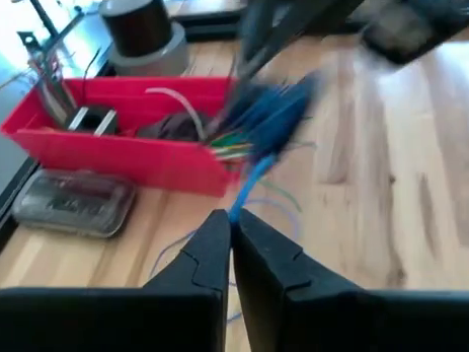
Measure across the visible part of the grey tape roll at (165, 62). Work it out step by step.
Physical size ≈ 12.3 cm
Edges: (116, 70), (186, 44)
Size in the image = sqrt((186 - 116)^2 + (70 - 44)^2) = 75 px
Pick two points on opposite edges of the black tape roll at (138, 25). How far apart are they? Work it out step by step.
Physical size ≈ 9.1 cm
Edges: (109, 30), (165, 11)
Size in the image = sqrt((165 - 109)^2 + (30 - 11)^2) = 59 px
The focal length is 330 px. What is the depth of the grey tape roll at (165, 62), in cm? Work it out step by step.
Distance from the camera = focal length * physical size / size in the image = 330 * 12.3 / 75 = 54.1 cm
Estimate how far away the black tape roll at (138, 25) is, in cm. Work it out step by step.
Distance from the camera = focal length * physical size / size in the image = 330 * 9.1 / 59 = 50.9 cm
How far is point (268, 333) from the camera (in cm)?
6.6
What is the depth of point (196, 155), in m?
0.31
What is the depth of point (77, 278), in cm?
35.4
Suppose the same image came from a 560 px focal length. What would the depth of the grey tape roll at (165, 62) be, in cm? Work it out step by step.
Distance from the camera = focal length * physical size / size in the image = 560 * 12.3 / 75 = 91.8 cm
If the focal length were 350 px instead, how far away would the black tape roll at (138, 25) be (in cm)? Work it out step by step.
Distance from the camera = focal length * physical size / size in the image = 350 * 9.1 / 59 = 54.0 cm
